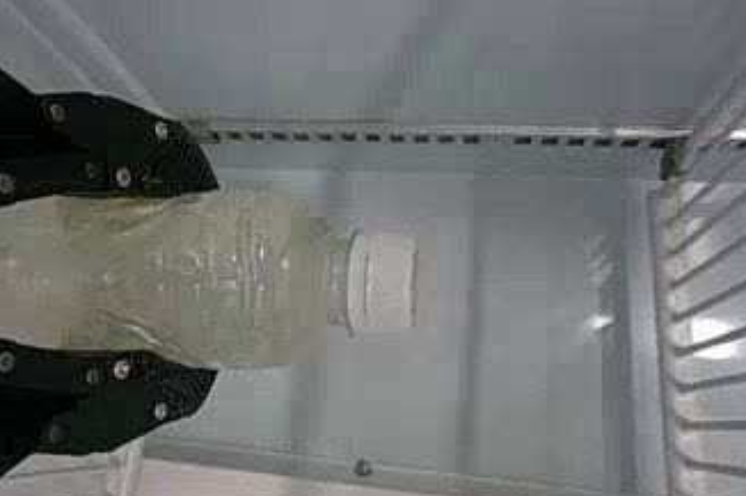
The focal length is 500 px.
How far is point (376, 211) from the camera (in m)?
0.316
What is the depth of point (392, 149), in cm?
29.8
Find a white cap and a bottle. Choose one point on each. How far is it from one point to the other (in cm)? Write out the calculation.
White cap: pixel (385, 248), depth ≈ 13.9 cm
Bottle: pixel (209, 277), depth ≈ 13.3 cm
Gap across the image ≈ 4.8 cm
Depth gap = 13.9 − 13.3 = 0.6 cm
Total distance = √(gap across the image² + depth gap²) = √(4.8² + 0.6²) = 4.8 cm
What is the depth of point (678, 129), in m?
0.252
